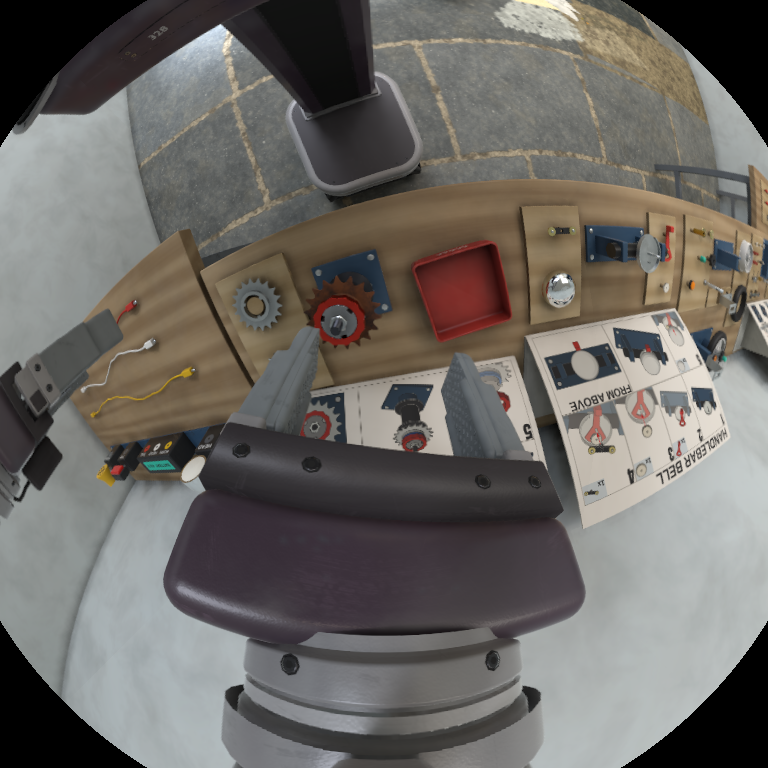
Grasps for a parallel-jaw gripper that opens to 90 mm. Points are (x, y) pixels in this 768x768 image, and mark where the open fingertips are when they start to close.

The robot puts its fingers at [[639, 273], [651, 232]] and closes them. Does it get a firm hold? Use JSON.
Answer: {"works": true}

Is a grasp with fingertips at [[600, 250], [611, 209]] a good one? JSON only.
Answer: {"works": false, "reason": "off_balance"}

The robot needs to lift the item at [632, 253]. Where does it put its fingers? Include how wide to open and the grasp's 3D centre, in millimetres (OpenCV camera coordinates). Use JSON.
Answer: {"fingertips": [[644, 277], [645, 226]], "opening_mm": 78, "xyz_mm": [381, -191, 229]}

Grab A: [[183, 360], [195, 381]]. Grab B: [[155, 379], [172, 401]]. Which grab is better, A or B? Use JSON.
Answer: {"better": "A", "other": "slips"}

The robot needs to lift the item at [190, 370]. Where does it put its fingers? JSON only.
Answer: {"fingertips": [[179, 359], [191, 383]]}

